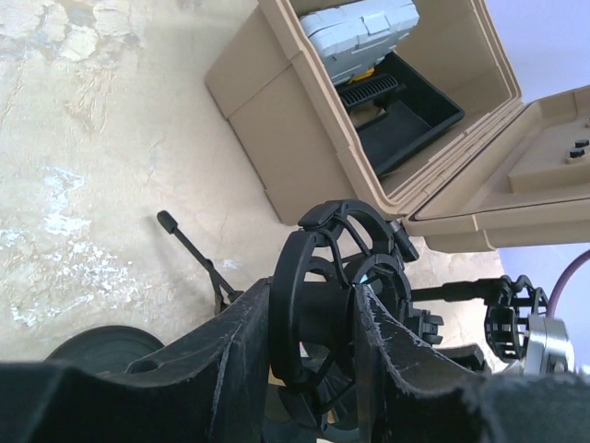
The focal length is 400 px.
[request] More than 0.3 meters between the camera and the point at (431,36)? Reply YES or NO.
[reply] YES
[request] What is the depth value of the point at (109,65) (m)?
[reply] 0.408
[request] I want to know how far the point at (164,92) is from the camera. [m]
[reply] 0.436
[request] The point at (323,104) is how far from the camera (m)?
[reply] 0.336
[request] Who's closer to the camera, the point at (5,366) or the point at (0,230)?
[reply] point at (5,366)
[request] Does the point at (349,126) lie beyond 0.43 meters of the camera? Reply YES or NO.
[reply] NO
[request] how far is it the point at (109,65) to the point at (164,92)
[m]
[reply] 0.055
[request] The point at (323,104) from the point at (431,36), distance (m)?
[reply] 0.425
